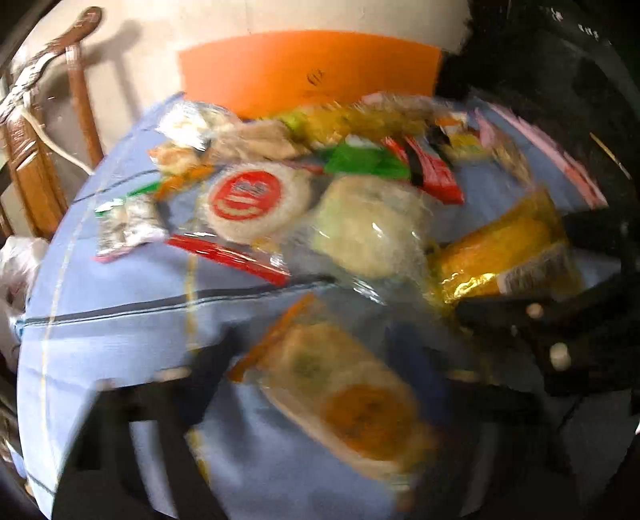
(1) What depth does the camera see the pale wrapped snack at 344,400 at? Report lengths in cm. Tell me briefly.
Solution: In this image, the depth of the pale wrapped snack at 344,400 is roughly 8.1 cm.
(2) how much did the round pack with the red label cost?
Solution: i can't tell its price from the photo.
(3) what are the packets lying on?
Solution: a table with a blue striped cloth
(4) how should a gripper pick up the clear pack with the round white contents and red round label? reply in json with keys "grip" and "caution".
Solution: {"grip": "close gently around the sides of the pack", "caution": "don't squeeze hard, since the contents could break and the plastic could tear"}
